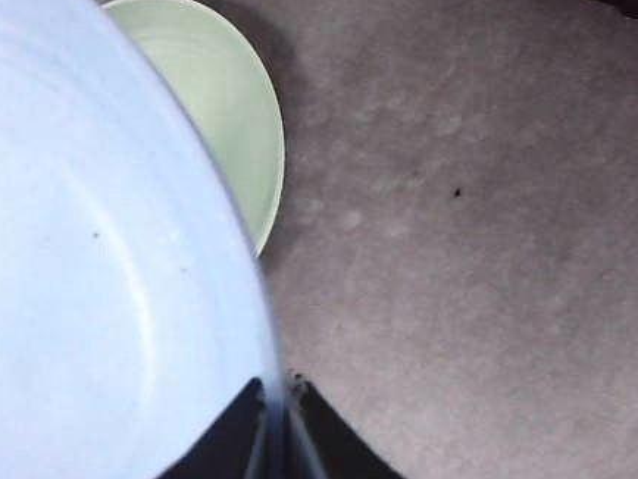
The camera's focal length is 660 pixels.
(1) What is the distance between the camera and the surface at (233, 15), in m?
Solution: About 0.393 m
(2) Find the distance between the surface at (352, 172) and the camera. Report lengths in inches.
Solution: About 14.1 in
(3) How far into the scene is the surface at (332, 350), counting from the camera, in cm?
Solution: About 35.6 cm
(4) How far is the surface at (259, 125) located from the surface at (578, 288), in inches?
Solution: About 7.3 in
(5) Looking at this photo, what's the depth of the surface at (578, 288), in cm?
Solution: About 31.2 cm
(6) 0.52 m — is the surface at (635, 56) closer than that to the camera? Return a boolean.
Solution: True
